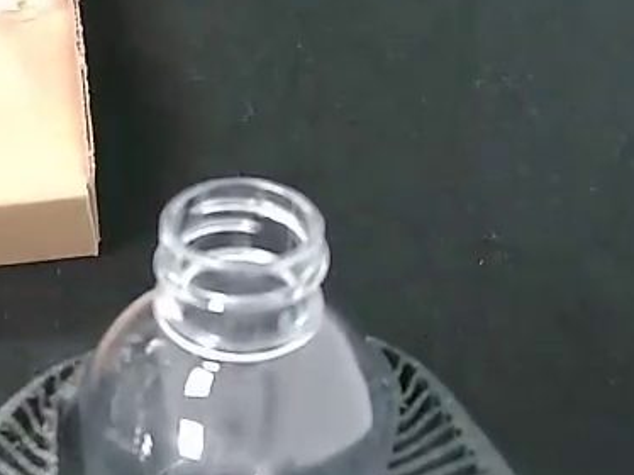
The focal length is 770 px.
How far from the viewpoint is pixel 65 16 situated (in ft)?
0.951

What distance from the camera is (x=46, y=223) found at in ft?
0.745

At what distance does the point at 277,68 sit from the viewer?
0.299 metres

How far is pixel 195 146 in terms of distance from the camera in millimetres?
281

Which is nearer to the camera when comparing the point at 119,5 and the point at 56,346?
the point at 56,346

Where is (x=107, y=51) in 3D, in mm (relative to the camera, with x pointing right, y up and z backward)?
(-80, 71, -290)

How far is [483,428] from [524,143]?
11.0 centimetres

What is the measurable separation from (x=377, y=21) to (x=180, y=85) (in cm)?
8.3

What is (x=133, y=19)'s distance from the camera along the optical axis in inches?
11.69

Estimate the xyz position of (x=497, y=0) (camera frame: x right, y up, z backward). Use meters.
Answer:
(0.072, 0.095, -0.325)

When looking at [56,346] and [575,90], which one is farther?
[575,90]

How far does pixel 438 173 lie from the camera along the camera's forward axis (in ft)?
0.955

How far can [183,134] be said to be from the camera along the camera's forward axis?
0.282m

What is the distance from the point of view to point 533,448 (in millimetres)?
258

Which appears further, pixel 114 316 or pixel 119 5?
pixel 119 5

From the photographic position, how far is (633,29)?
32.9 centimetres

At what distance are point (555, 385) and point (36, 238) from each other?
177mm

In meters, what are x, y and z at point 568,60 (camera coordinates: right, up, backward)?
(0.097, 0.069, -0.319)

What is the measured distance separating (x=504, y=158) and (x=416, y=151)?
1.29 inches

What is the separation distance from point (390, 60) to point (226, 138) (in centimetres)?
7.3

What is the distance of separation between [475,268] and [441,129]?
5.6cm
